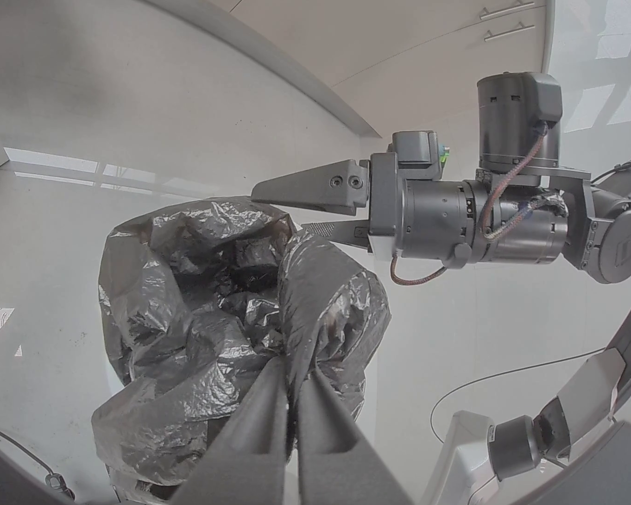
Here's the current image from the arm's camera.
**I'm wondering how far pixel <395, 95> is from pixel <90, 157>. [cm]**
85.3

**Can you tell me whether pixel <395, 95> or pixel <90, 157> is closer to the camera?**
pixel <90, 157>

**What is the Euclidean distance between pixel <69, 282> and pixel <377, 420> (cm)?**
120.2

